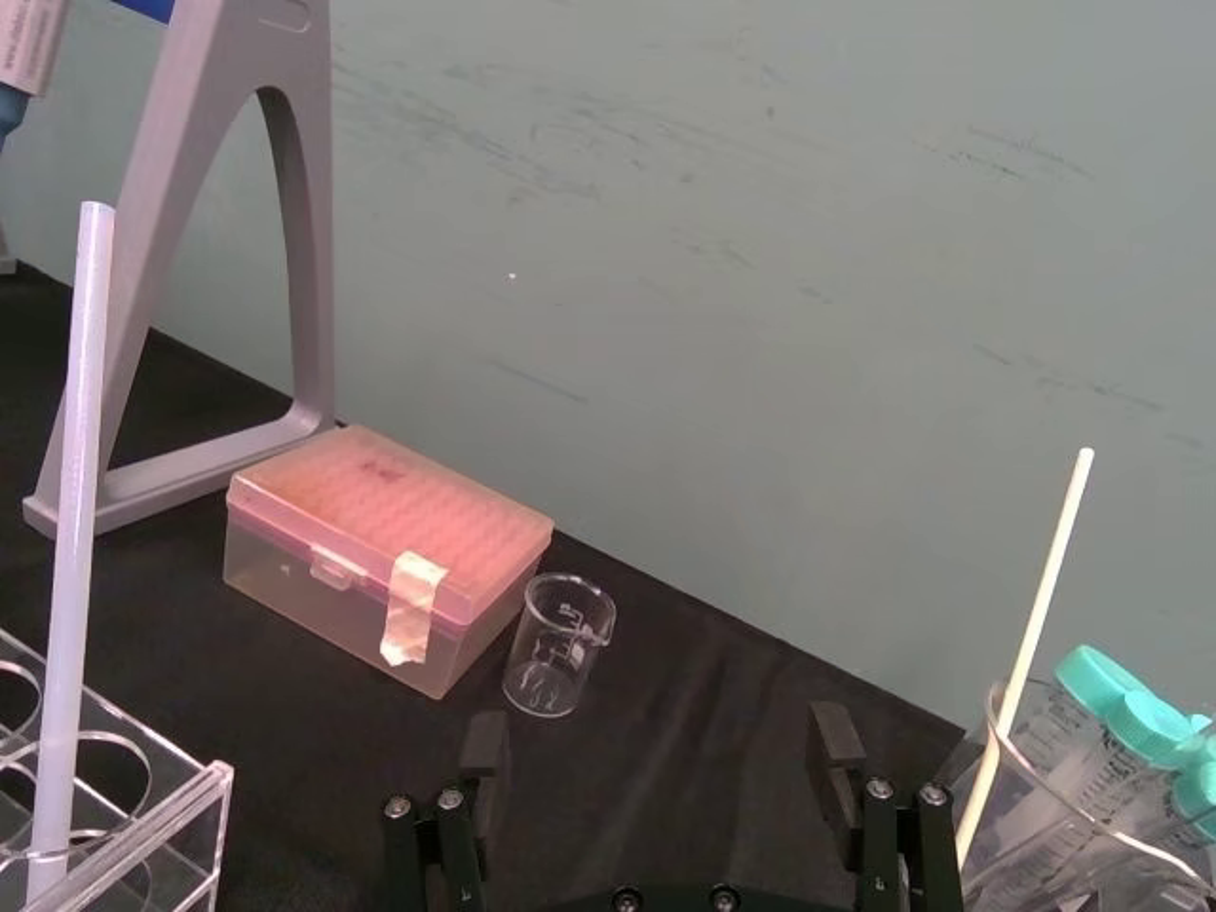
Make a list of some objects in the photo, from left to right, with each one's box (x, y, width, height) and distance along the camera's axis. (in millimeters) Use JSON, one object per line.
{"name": "gray pipette stand", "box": [23, 0, 311, 538], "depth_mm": 274}
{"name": "white plastic rod", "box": [27, 201, 87, 701], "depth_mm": 163}
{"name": "pink pipette tip box", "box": [224, 426, 329, 273], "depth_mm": 285}
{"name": "small glass beaker", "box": [504, 574, 112, 144], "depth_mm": 331}

